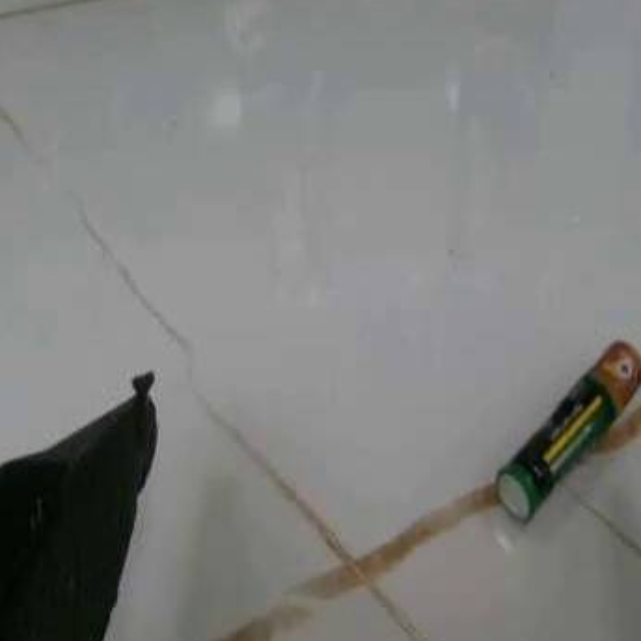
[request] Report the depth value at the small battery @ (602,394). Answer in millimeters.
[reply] around 130 millimeters
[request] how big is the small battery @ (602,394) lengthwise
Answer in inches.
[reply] around 1.7 inches
